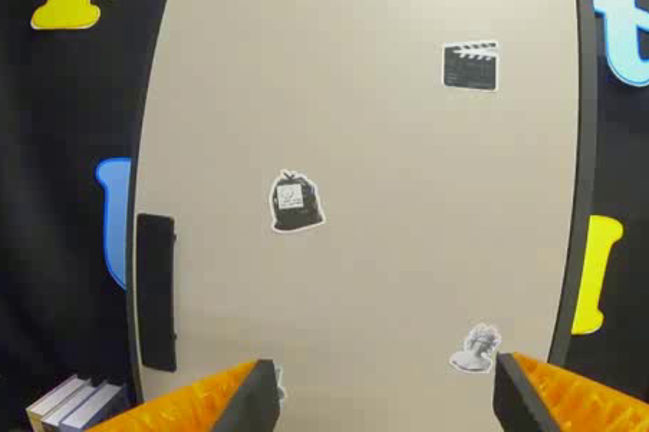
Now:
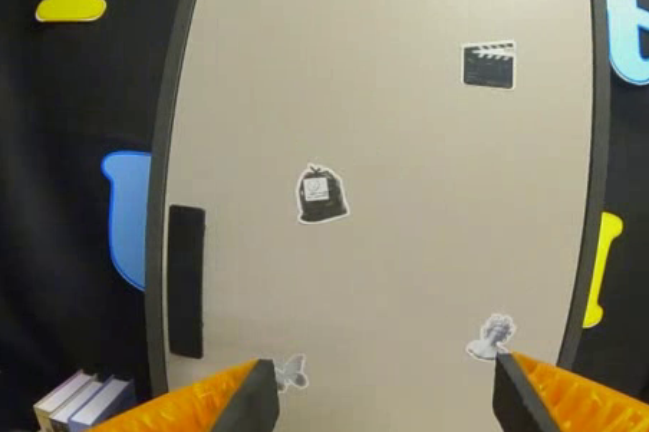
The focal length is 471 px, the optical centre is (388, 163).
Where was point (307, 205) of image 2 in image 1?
[281, 213]
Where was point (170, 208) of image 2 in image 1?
[138, 217]
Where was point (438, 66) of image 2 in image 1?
[418, 67]
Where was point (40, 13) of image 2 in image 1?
[36, 21]
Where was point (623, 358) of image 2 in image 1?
[625, 362]
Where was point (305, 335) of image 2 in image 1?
[282, 345]
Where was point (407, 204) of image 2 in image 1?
[385, 210]
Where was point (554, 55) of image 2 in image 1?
[538, 54]
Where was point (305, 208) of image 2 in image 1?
[278, 216]
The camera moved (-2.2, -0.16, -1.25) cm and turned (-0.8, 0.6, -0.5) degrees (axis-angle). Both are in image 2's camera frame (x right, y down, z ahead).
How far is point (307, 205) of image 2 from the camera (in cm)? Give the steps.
Same point in image 1: (281, 213)
Lens distortion: too large to triangulate
Depth by eye ≈ 37.3 cm
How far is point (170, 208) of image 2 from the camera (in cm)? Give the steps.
Same point in image 1: (138, 217)
Lens distortion: too large to triangulate
Depth by eye ≈ 36.2 cm
